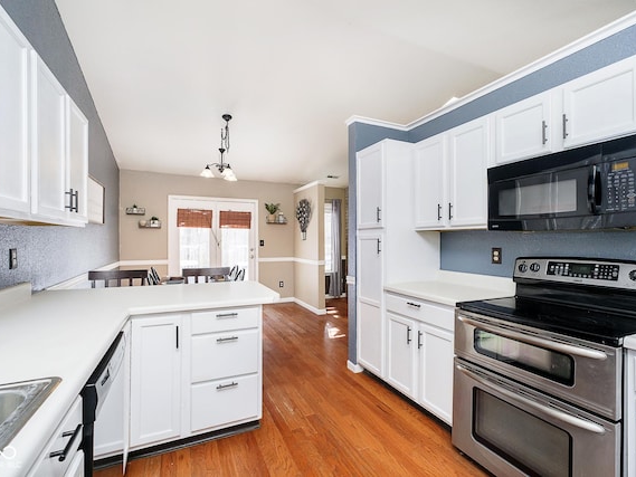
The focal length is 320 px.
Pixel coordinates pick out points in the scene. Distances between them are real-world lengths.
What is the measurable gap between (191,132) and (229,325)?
3.20m

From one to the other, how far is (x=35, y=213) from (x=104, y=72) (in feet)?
8.18

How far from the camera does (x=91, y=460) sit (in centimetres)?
105

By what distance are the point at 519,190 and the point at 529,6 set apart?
1.23 metres

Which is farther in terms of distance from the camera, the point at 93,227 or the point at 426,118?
the point at 93,227

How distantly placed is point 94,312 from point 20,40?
120 cm

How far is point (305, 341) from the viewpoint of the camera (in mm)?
3965

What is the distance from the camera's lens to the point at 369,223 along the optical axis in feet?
9.40

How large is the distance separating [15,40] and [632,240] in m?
2.92

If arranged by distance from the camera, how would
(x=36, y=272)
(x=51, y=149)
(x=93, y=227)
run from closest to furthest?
(x=51, y=149) < (x=36, y=272) < (x=93, y=227)

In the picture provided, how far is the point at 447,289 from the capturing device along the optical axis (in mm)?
2365

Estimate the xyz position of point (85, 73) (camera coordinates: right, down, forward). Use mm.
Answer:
(-2235, -1593, 3164)

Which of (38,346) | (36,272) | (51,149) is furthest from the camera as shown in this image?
(36,272)

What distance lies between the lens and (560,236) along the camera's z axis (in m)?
1.97

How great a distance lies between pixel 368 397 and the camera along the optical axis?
2.57m

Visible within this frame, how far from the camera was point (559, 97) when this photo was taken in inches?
68.0

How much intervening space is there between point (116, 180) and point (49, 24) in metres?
3.16

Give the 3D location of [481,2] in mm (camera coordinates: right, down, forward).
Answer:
(1064, -1533, 2054)

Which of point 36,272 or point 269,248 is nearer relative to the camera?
point 36,272

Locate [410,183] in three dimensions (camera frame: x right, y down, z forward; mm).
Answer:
(813, -476, 2773)

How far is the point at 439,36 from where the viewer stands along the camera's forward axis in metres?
2.45

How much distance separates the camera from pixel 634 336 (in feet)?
3.87
